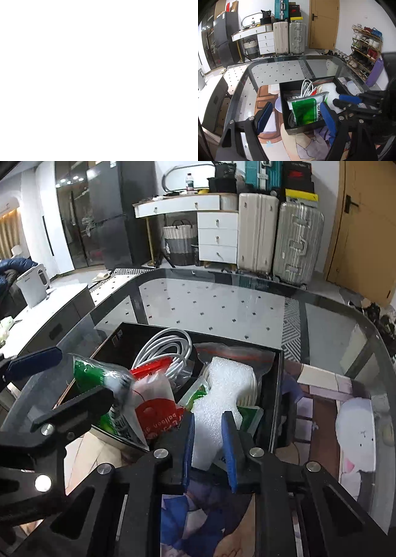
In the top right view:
What depth would a depth sensor at the camera report for the printed mat near x=284, y=145?
Around 13.3 cm.
Say whether pixel x=318, y=84 is located less than 44 cm from the camera that shot this. Yes or no?
Yes.
How far is pixel x=276, y=143 away from the printed mat near x=284, y=145?
Around 1.9 cm.
